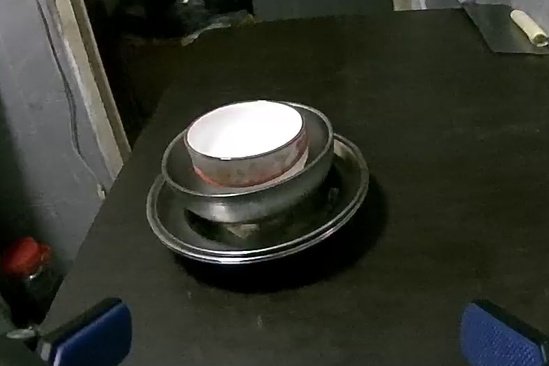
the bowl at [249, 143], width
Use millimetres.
78

